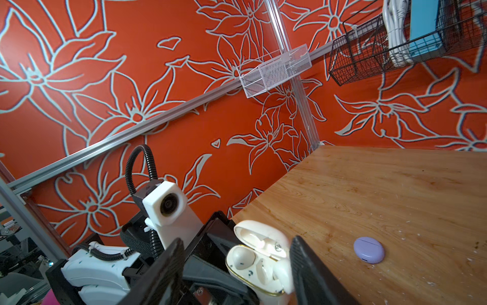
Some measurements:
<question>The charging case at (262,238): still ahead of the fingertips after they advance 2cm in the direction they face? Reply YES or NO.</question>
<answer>YES</answer>
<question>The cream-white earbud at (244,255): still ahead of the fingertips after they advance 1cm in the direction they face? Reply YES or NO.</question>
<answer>YES</answer>
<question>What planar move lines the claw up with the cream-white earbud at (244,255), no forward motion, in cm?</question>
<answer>1cm right, 5cm down</answer>
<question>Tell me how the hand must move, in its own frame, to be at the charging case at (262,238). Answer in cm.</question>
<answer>2cm right, 4cm down, 3cm forward</answer>
